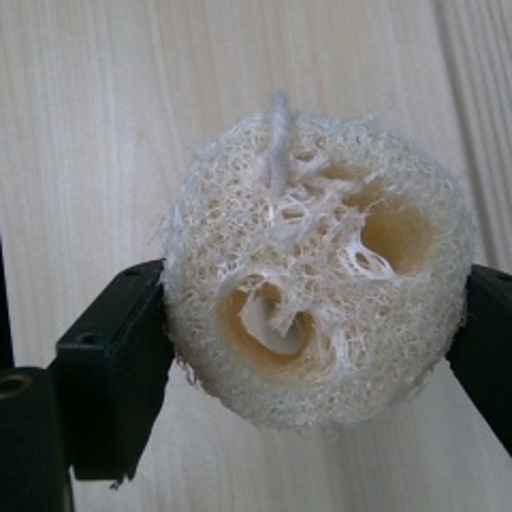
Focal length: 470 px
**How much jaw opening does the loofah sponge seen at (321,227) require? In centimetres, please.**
Roughly 5.7 centimetres.

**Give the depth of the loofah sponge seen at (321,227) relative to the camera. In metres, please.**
Roughly 0.082 metres.

